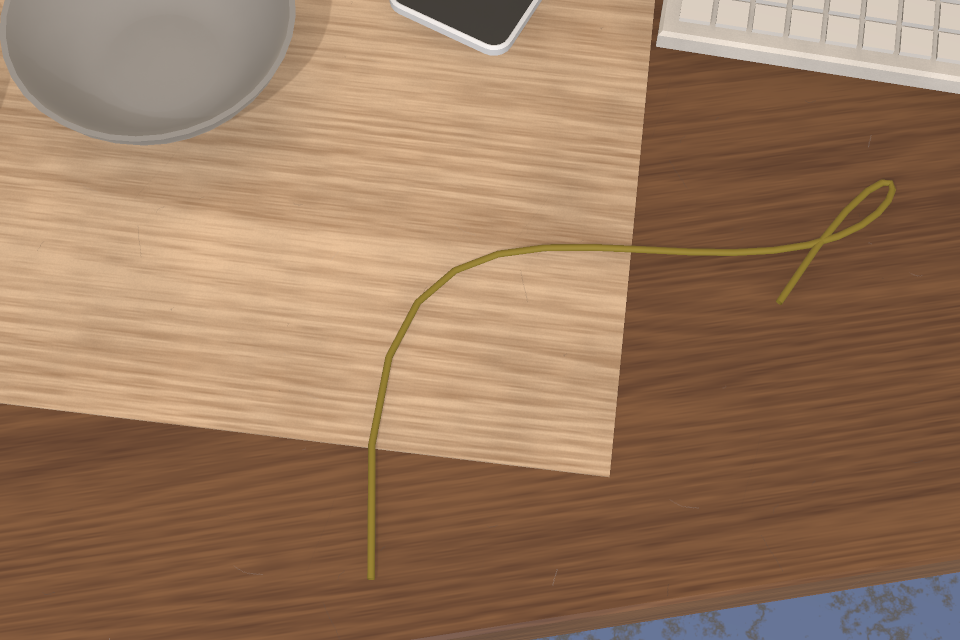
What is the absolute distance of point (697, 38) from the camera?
79.9 cm

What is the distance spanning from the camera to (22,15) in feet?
2.542

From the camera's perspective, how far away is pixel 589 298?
0.748 m

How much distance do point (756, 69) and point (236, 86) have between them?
270 mm

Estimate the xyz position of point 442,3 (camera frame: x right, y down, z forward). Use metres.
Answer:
(-0.020, -0.167, 0.812)

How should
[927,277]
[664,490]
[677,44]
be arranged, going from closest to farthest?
[664,490] < [927,277] < [677,44]

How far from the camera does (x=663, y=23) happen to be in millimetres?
802

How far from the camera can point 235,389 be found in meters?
0.727

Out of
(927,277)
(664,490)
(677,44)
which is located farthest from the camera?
(677,44)

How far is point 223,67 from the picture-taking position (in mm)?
799

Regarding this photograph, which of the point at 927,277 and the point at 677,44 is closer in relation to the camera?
the point at 927,277

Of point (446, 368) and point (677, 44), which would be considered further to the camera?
point (677, 44)

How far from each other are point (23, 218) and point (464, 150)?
8.74 inches

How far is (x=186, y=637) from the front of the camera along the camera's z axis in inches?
26.68

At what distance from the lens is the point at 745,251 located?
756 mm

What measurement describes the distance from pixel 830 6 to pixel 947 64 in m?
0.067

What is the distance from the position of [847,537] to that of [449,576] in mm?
181

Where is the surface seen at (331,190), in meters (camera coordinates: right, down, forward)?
(-0.074, -0.065, 0.773)

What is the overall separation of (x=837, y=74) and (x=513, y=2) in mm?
173

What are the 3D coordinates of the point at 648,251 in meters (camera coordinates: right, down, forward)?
(0.083, -0.034, 0.756)

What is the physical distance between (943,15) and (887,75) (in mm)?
45

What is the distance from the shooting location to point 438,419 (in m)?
0.721
